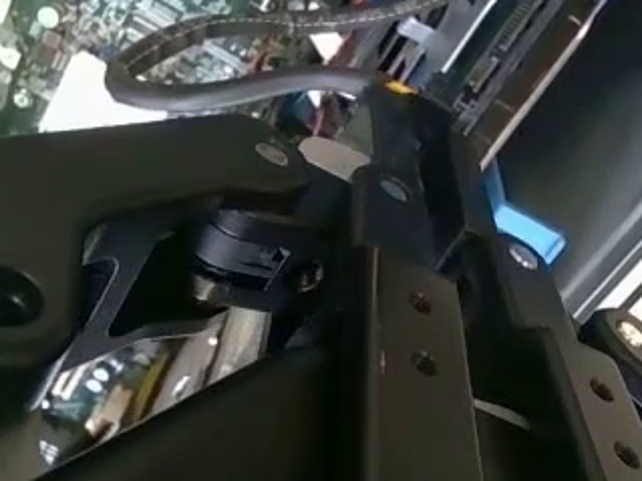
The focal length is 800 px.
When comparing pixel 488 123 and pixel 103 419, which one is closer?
pixel 488 123

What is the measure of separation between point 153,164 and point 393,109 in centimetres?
6.5

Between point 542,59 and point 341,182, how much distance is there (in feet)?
0.317

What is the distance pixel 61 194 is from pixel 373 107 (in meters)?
0.076

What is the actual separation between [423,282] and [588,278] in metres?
0.140

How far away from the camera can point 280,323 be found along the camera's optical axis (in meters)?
0.114

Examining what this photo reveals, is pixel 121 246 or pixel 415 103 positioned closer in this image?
pixel 121 246

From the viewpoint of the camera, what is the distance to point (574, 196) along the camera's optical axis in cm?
25.1

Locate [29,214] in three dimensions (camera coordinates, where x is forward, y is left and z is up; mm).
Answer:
(82, 29, 3)

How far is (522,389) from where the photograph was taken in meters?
0.099

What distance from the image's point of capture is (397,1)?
20.8cm

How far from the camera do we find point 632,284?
20.6cm

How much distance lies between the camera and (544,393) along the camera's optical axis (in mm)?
94

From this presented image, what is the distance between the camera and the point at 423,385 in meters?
0.082

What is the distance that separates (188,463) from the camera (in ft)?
0.239

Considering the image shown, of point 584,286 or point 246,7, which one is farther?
point 246,7

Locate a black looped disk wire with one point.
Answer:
(256, 25)

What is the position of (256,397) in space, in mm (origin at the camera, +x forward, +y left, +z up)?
(83, 6, -16)
